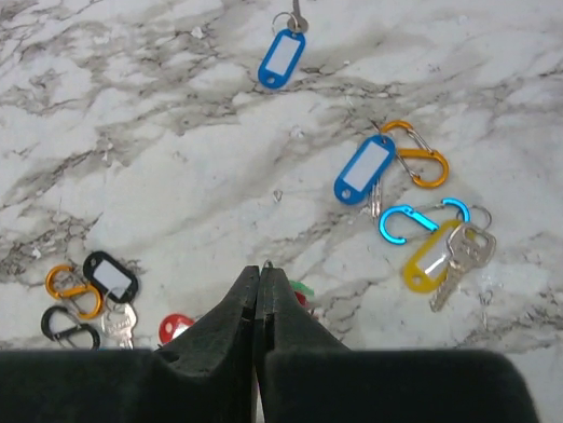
[request] In the camera's view, should the gripper head right or left to get from the small silver key seen at 118,324 to the orange carabiner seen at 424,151?
[reply] right
[request] If the blue tag seen at 277,65 were slid straight toward the orange carabiner, would it move right or left across the image?
[reply] right
[request] Tap the blue tag seen at 277,65 on its side nearest the small silver key seen at 118,324. Does it scoot left or right as the camera sees it?
[reply] right
[request] Which has less clearance from the photo's top edge, the blue tag seen at 277,65 or the orange carabiner?
[reply] the blue tag
